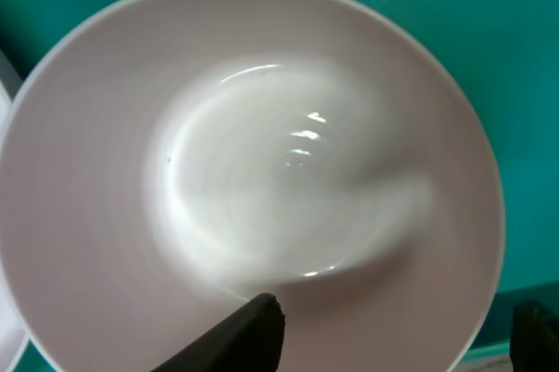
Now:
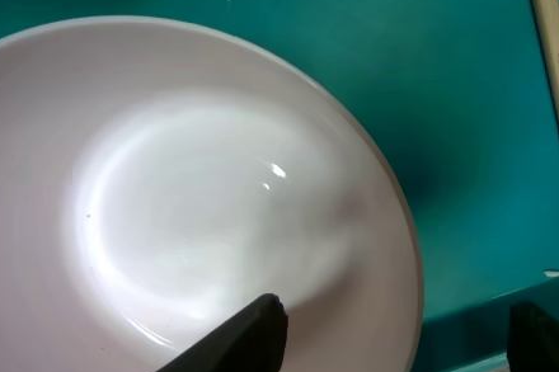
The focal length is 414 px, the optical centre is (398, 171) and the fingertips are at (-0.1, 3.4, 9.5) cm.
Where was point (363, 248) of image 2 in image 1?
[423, 218]
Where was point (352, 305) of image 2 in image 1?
[406, 272]
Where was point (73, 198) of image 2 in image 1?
[156, 143]
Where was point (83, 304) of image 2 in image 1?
[155, 243]
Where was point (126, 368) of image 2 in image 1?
[190, 311]
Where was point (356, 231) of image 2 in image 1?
[418, 198]
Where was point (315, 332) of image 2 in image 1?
[365, 297]
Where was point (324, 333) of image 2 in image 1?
[375, 296]
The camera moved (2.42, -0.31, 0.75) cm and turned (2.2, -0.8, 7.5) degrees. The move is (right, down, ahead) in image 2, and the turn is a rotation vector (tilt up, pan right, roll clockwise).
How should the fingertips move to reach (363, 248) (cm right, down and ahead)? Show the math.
Same point in image 1: (423, 218)
Lens distortion: small
Corrected for the turn = (423, 218) rotated by (-2.2, 0.8, -7.5) degrees = (436, 230)
Disparity in x = 436 - 363 = 73 px
Pixels from centre = 436 - 398 = 38 px
Depth = (focal length * move right - pixels from centre * move ahead) / disparity = (414 * 2.42 - 38 * 0.75) / 73 = (1001.88 - 28.5) / 73 = 973.38 / 73 = 13.3 cm
Right of the camera = (x - centre x) * depth / focal length = (363 - 398) * 13.3 / 414 = -1.1 cm
Down from the camera = (y - centre y) * depth / focal length = (248 - 171) * 13.3 / 414 = 2.5 cm
Offset = (right, down, depth) - fingertips = (-1.1, 2.5, 13.3) - (-0.1, 3.4, 9.5) = (-1.0, -0.9, 3.8) cm
Between the fingers? no
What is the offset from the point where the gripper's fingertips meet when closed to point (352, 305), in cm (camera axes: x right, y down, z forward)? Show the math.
Same point in image 1: (406, 272)
Lens distortion: small
Corrected for the turn = (406, 272) rotated by (-2.2, 0.8, -7.5) degrees = (426, 287)
Disparity in x = 426 - 352 = 74 px
Pixels from centre = 426 - 398 = 28 px
Depth = (focal length * move right - pixels from centre * move ahead) / disparity = (414 * 2.42 - 28 * 0.75) / 74 = (1001.88 - 21) / 74 = 980.88 / 74 = 13.3 cm
Right of the camera = (x - centre x) * depth / focal length = (352 - 398) * 13.3 / 414 = -1.5 cm
Down from the camera = (y - centre y) * depth / focal length = (305 - 171) * 13.3 / 414 = 4.3 cm
Offset = (right, down, depth) - fingertips = (-1.5, 4.3, 13.3) - (-0.1, 3.4, 9.5) = (-1.4, 0.9, 3.8) cm
Between the fingers? no
